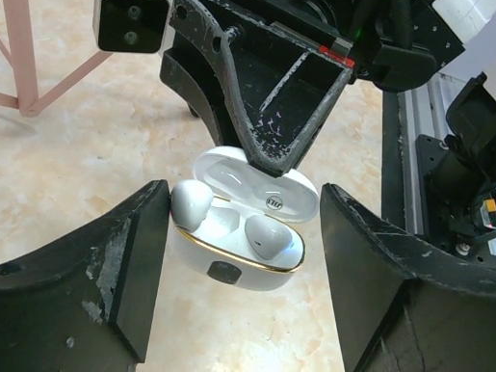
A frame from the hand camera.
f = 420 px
Query: Depth of the earbud at x=267, y=231 from the viewer? Use m.
Result: 0.155 meters
Query: Side of the white charging case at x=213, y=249 with respect to the end effector: left or right?
Result: left
Query: depth of the white charging case
Use m.
Result: 0.151 meters
Query: How much left-right adjustment before the fingers are lined up with the earbud at x=267, y=231? Use m.
Result: 0.009 meters to the right
